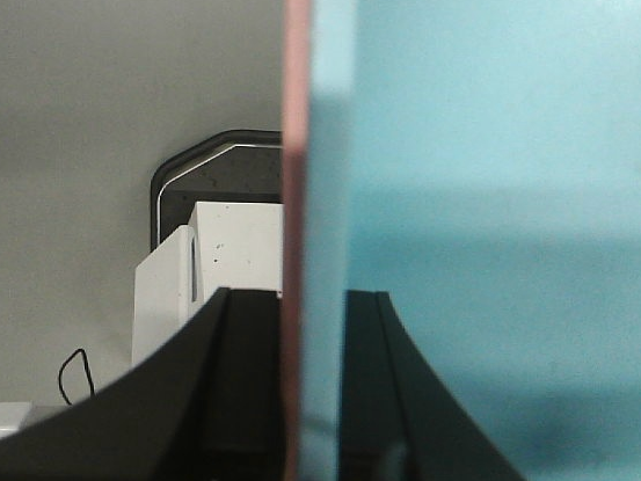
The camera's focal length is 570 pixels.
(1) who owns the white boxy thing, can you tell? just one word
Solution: unknown
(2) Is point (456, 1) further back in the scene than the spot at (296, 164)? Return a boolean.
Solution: true
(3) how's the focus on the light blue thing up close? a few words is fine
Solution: blurry and out of focus
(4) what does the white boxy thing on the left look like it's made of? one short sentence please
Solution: It looks like it's made of smooth, hard plastic or painted metal.
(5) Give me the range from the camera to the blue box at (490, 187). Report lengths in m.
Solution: The blue box at (490, 187) appears at a camera distance of 0.165 m.
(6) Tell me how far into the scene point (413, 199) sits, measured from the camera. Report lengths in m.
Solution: Along the camera's viewing axis, point (413, 199) is 0.165 m out.
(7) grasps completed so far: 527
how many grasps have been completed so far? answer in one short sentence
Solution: 527 grasps have been completed so far.
